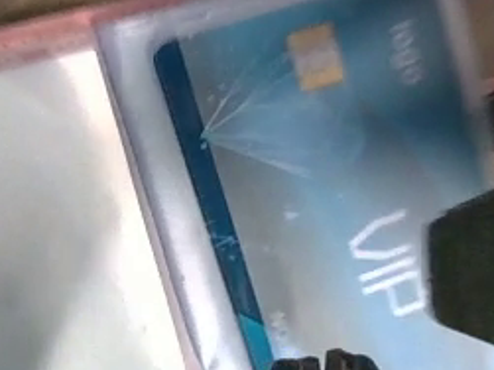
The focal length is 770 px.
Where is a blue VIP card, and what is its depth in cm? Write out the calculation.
Pixel: (325, 128)
Edges: (215, 255), (487, 167)
Apparent span = sqrt((487 - 215)^2 + (255 - 167)^2) = 286 px
Real span ≈ 5.7 cm
Depth = focal length * real span / apparent span = 770 * 5.7 / 286 = 15.3 cm
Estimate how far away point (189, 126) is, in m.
0.138
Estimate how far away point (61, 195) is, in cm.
12.9
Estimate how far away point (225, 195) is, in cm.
14.0
